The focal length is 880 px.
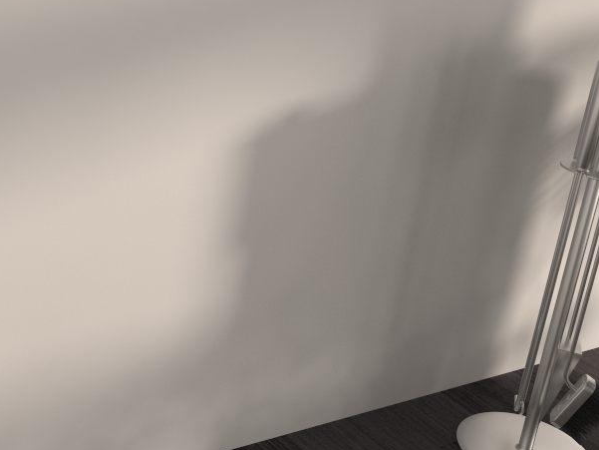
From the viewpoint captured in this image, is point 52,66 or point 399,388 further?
point 399,388

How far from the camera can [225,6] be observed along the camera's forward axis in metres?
1.85

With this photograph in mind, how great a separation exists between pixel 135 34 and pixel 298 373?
104cm

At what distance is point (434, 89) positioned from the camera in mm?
2310

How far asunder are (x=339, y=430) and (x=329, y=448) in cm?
10

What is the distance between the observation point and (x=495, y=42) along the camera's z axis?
239 centimetres

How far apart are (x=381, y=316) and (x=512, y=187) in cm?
59

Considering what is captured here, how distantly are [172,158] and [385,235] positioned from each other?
0.72 m

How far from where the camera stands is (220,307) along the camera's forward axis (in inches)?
84.1

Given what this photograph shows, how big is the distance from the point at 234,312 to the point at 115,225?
0.42 meters

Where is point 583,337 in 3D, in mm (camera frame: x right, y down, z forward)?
(1056, 420, 3246)

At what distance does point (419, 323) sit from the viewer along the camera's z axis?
2.62 m

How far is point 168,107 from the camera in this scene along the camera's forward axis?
186cm

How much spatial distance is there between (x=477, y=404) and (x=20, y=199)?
1.62m

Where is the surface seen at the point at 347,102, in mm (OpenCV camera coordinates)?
(117, -300, 2146)

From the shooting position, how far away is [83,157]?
5.85 feet

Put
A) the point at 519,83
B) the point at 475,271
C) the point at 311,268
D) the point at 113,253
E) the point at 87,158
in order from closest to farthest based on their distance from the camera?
the point at 87,158 → the point at 113,253 → the point at 311,268 → the point at 519,83 → the point at 475,271

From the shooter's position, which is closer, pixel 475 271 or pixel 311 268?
pixel 311 268

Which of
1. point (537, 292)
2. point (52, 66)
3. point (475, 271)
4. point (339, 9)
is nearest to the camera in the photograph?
point (52, 66)

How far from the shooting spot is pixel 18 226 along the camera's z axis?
1.76 meters

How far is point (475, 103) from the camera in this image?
95.6 inches

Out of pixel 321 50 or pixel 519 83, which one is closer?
pixel 321 50

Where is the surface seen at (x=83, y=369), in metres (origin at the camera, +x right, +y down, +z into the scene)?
(-0.47, 0.31, 1.97)
